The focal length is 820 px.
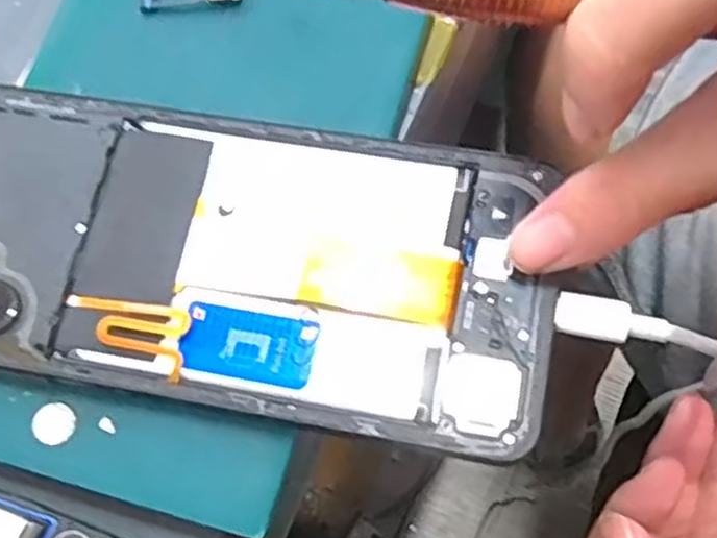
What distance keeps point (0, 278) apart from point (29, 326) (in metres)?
0.016

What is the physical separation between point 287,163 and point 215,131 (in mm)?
22

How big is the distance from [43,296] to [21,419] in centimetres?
3.1

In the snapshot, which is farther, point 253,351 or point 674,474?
point 674,474

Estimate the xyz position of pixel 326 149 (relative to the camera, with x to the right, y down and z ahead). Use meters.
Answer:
(-0.008, -0.031, 0.214)

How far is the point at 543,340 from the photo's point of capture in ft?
0.632

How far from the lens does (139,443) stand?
19.6 centimetres

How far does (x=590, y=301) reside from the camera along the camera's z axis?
0.642 feet

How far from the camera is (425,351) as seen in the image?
19.4 cm

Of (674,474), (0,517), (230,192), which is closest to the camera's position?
(0,517)

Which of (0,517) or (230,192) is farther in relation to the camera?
(230,192)

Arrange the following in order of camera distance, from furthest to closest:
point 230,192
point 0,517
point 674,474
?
point 674,474
point 230,192
point 0,517

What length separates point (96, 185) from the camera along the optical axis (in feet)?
0.700

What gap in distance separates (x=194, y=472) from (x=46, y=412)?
0.041m

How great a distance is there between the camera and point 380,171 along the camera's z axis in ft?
0.693

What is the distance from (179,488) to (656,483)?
148 millimetres

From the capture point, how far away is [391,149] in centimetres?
21.3

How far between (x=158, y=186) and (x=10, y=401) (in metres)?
0.066

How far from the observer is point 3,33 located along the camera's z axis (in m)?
0.265

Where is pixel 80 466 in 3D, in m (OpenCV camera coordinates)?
(-0.068, 0.048, 0.194)

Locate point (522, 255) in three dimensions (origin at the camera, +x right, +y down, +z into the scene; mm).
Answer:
(38, -3, 192)

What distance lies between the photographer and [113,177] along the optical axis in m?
0.214

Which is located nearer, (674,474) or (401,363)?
(401,363)
